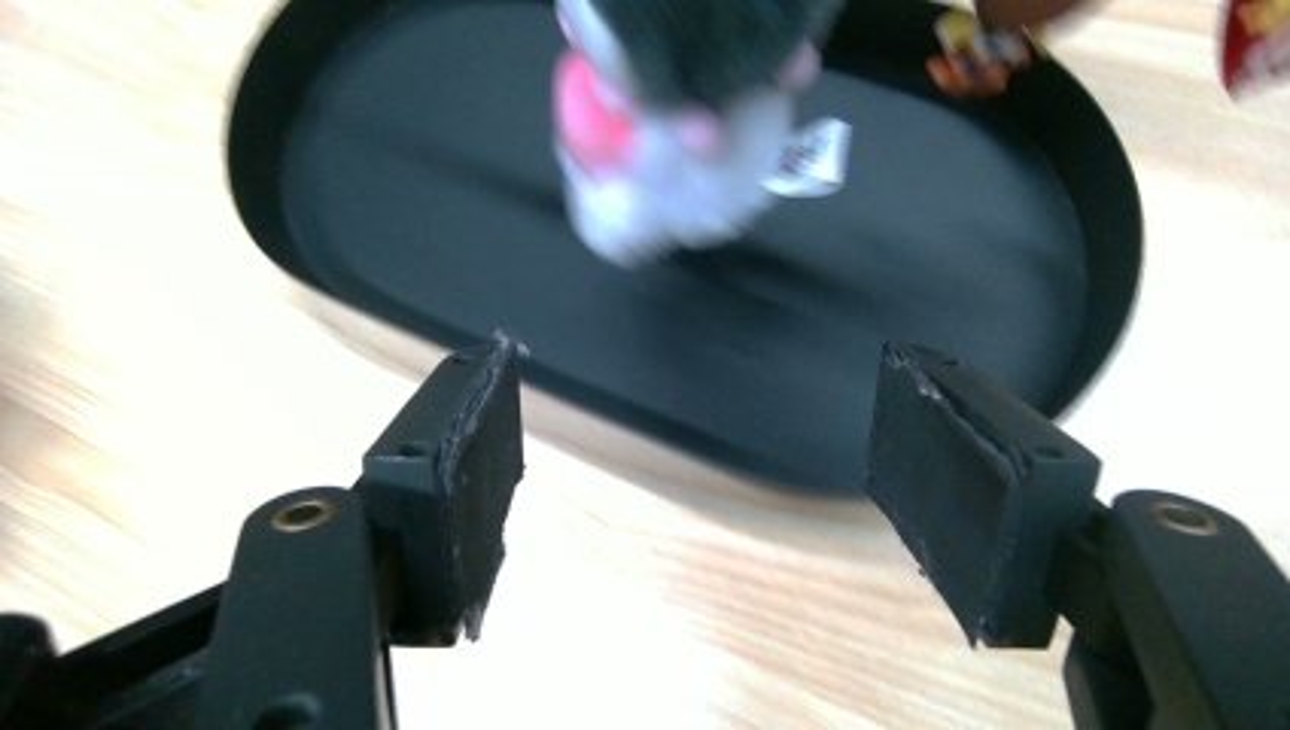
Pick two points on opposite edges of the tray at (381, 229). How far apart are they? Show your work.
True size ≈ 26.9 cm
Edge pixels: (263, 247), (1139, 247)
Apparent size = 1139 - 263 = 876 px
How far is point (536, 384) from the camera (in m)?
0.218
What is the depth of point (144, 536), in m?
0.231
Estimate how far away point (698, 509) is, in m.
0.200
